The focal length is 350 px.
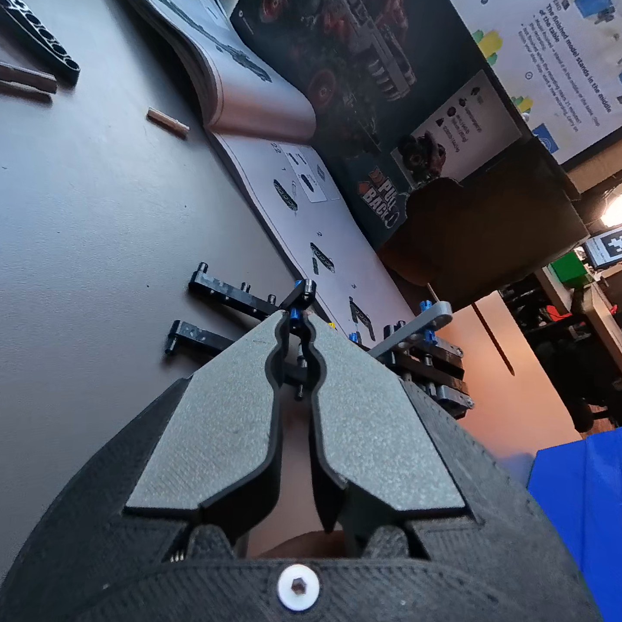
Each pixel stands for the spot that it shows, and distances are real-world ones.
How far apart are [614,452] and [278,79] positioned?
43.7 cm

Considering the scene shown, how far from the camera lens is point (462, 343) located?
399 mm

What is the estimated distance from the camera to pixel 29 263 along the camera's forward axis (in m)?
0.129

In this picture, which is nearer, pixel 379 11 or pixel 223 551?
pixel 223 551

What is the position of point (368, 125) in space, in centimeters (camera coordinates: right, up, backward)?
(4.7, 15.3, -31.6)

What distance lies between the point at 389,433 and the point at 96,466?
0.063m

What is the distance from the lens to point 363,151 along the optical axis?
324 mm

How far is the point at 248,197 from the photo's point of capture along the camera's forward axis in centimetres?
24.3

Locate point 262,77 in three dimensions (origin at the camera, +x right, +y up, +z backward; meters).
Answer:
(-0.038, 0.170, -0.280)

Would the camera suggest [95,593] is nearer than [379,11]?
Yes

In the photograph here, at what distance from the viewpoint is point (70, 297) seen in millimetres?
133

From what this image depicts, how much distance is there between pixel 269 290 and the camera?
8.48 inches

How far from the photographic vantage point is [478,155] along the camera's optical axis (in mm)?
280

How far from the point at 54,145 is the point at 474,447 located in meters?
0.204

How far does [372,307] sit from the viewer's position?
0.288 meters

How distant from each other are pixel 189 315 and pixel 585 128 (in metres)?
0.435

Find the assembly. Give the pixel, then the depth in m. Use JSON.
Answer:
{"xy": [412, 330], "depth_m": 0.164}
